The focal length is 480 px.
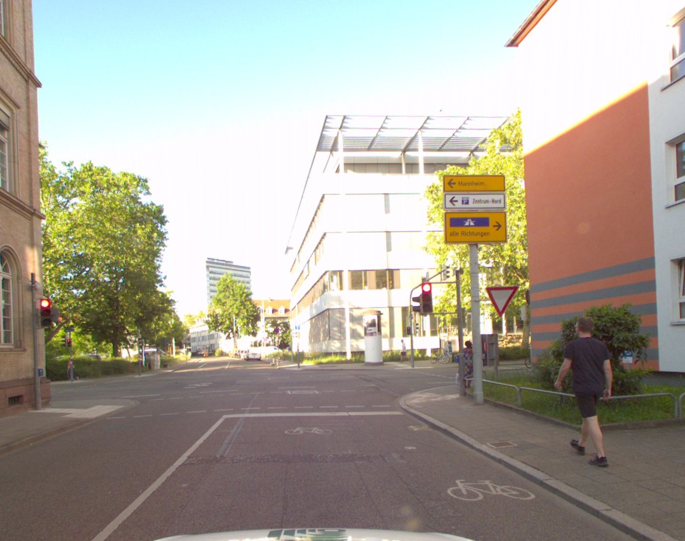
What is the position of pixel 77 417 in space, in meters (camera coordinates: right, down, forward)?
(-7.09, 3.81, 11.70)

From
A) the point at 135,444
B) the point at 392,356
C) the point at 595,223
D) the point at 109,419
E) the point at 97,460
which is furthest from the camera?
the point at 392,356

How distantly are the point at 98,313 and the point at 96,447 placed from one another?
1659 inches

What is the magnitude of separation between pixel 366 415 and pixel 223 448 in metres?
4.38

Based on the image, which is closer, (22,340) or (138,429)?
(138,429)

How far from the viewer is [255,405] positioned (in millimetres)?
12422

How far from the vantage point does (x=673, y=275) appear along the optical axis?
1228 cm

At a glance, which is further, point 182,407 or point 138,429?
point 182,407

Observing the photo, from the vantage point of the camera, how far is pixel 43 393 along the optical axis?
13460 mm

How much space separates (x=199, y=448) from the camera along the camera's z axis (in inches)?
280

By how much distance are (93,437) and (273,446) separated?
4.27 meters

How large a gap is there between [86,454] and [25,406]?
705 centimetres

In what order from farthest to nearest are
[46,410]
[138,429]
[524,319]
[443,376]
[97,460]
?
1. [443,376]
2. [524,319]
3. [46,410]
4. [138,429]
5. [97,460]

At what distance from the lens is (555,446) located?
22.2 feet

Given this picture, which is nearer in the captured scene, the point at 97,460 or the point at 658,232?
the point at 97,460

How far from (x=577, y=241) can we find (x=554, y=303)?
2.15 m

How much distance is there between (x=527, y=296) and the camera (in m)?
19.4

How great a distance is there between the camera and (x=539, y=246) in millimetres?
17491

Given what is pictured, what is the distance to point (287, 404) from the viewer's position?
41.3 ft

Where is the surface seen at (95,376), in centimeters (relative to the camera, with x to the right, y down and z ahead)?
(-1777, 745, 3209)

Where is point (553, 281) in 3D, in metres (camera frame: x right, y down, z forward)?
(6.90, 0.45, 16.66)

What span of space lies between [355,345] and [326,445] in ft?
131

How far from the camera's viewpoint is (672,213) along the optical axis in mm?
12379
